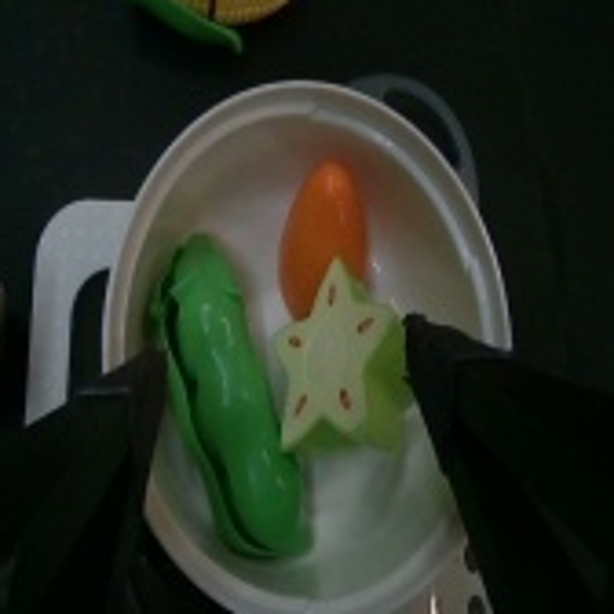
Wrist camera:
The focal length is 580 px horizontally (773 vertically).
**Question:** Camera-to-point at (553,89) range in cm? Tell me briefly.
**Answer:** Roughly 31.5 centimetres from the viewpoint.

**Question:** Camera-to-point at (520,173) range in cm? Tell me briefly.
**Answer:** Roughly 30.5 centimetres from the viewpoint.

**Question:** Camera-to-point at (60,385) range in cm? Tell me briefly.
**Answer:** Roughly 22.3 centimetres from the viewpoint.

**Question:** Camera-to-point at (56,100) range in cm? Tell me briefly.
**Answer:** Roughly 26.6 centimetres from the viewpoint.

